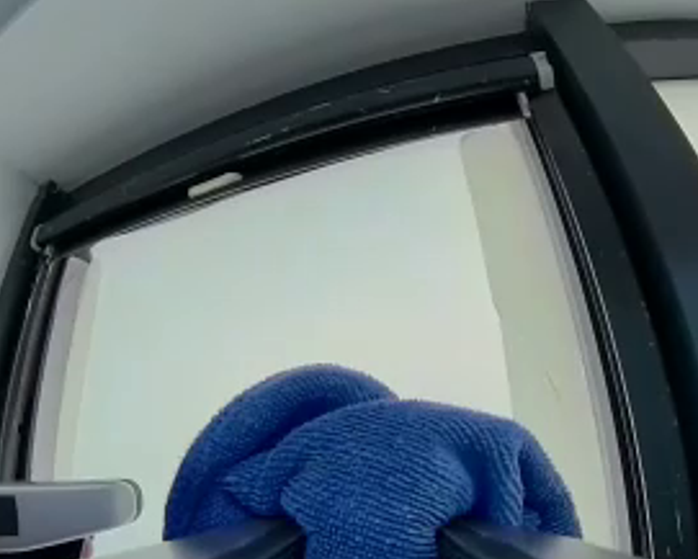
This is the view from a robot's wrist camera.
Q1. depth of pixel [397, 410]
In centimetres, please. Roughly is fine. Just the number.
A1. 10

Q2. Where in the image can you see the cloth?
A2. [361, 488]

